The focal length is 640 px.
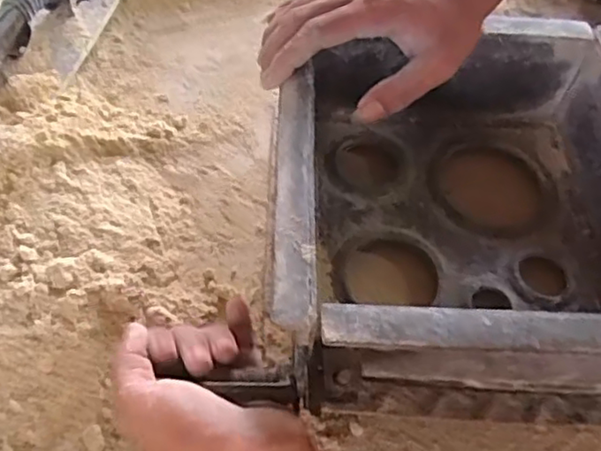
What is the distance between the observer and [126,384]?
32.9 centimetres

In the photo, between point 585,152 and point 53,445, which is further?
point 585,152

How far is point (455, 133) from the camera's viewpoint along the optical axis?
509 millimetres

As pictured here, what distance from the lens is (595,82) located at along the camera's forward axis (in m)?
0.446

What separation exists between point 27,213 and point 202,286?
122 mm

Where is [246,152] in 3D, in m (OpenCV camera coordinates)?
(-0.044, -0.060, 0.501)

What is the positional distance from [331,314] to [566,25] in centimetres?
28.2

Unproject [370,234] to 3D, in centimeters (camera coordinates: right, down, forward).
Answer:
(4.8, 0.4, 45.3)

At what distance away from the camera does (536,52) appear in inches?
17.76

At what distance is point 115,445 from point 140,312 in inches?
2.89

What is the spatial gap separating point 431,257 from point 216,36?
0.281 m

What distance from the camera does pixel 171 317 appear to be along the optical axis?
1.335 ft

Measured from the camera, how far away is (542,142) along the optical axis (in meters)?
0.505

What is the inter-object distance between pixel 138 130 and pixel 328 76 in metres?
0.153

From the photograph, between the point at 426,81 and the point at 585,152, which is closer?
the point at 426,81

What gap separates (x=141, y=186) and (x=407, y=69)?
206 millimetres

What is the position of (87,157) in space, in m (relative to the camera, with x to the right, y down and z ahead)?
(-0.151, -0.049, 0.444)

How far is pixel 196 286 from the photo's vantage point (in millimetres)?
433

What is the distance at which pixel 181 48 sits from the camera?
0.553m

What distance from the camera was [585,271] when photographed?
438mm
